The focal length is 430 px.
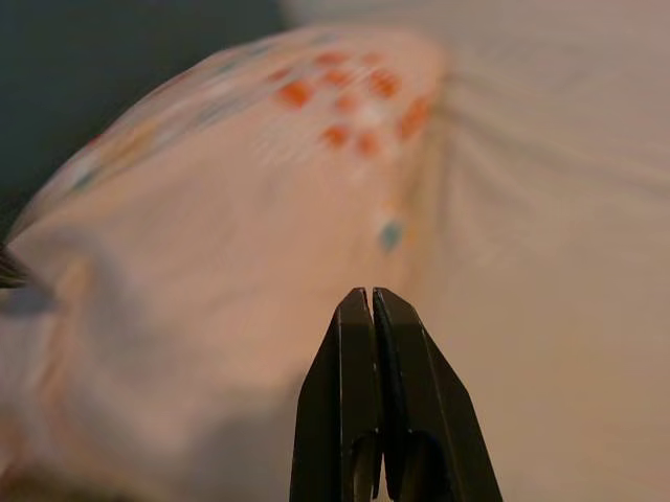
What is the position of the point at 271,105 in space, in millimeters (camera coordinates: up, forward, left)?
(120, 359, 56)

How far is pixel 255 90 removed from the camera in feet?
1.255

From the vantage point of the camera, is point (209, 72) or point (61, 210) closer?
point (61, 210)

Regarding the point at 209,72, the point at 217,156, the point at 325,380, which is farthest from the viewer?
the point at 209,72

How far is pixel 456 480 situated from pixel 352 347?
0.029m

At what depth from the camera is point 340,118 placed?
35.9 centimetres

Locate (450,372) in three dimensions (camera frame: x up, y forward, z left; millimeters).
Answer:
(-23, 77, -21)

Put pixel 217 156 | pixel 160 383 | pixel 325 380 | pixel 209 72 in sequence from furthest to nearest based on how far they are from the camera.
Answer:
pixel 209 72
pixel 217 156
pixel 160 383
pixel 325 380

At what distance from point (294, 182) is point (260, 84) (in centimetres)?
13.6

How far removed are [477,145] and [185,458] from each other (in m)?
0.411

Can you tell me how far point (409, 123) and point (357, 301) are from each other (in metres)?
0.353

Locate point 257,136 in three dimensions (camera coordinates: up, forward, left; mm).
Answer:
(88, 338, 64)

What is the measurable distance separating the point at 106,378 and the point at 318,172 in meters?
0.199

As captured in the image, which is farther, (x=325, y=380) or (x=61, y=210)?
(x=61, y=210)

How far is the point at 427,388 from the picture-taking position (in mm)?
73

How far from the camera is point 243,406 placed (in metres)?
0.227

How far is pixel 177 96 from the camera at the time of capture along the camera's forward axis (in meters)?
0.406

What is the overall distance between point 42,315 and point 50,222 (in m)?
0.068

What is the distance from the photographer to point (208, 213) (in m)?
0.294

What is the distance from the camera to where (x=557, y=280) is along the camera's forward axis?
1.103 feet

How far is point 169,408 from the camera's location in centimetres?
23.1

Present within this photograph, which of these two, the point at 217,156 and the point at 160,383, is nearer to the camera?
the point at 160,383

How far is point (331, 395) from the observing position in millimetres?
74
